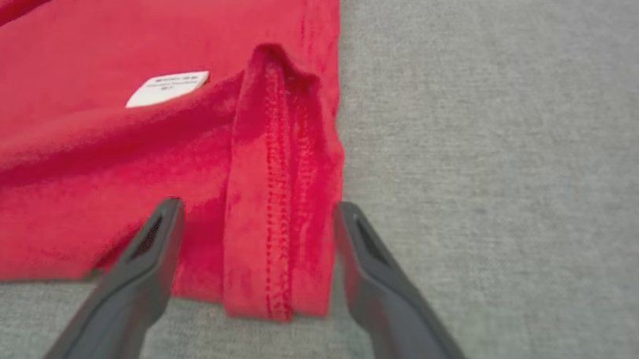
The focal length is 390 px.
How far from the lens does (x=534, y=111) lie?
0.485ft

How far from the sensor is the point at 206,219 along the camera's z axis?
119 millimetres

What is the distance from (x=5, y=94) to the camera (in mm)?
160

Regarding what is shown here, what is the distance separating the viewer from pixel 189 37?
0.566 feet

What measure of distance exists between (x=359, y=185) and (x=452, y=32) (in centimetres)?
9.2

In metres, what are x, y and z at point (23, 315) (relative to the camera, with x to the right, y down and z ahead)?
(-0.093, 0.043, 0.106)

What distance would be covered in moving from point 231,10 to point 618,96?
162 millimetres

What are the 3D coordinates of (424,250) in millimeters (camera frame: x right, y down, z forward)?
(31, 21, 118)

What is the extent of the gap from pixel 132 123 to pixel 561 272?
141 millimetres

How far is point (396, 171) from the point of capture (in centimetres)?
13.3

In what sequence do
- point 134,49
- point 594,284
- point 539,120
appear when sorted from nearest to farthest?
point 594,284 < point 539,120 < point 134,49

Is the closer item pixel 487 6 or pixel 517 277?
pixel 517 277

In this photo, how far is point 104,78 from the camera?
16.1 cm

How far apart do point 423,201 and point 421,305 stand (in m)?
0.05

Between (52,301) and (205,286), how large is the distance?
0.169ft

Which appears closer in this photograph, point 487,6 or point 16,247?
point 16,247

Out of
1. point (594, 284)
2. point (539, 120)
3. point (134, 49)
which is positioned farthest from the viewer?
point (134, 49)

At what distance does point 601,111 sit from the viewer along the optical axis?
0.485 feet

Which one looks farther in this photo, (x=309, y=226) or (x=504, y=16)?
(x=504, y=16)

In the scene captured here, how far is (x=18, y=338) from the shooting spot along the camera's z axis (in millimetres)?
101

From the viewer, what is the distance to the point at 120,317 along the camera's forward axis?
0.217 feet

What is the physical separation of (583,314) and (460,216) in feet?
0.13

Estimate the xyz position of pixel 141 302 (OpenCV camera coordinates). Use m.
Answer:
(-0.036, 0.025, 0.073)
